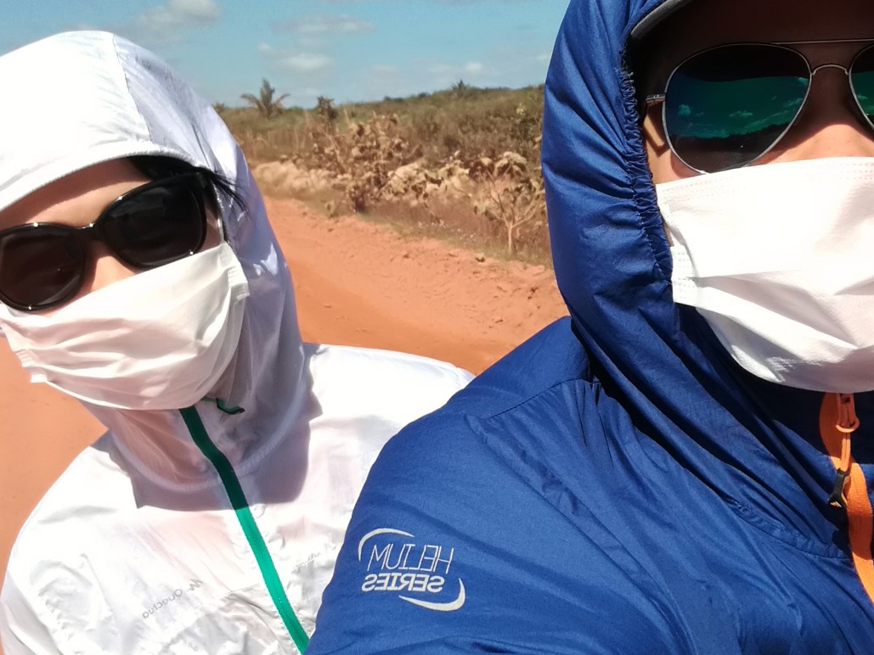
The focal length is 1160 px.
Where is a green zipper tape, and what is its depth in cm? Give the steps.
Location: (246, 525)
Edges: (190, 407), (304, 646)
Size in the image = √((304 − 190)² + (646 − 407)²) = 265 px
Real size ≈ 17.0 cm
Distance from the camera = focal length × real size / size in the image = 1160 × 17.0 / 265 = 74.4 cm
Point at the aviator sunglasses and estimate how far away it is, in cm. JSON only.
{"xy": [780, 81], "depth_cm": 48.6}
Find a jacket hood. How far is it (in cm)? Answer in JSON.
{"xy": [617, 174], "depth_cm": 49.7}
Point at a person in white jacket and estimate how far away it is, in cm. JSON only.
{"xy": [170, 469], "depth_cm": 75.3}
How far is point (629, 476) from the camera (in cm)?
48.6
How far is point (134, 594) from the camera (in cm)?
70.0
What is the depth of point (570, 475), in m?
0.476
